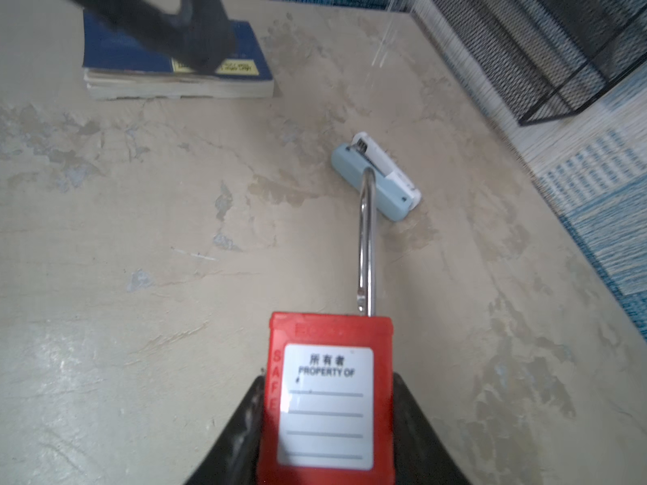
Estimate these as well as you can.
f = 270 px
<question>Looking at this frame, how far are the fingertips from the red plastic-bodied padlock at (326, 435) in centimeters? Tell me briefly.</question>
<answer>Roughly 2 cm.</answer>
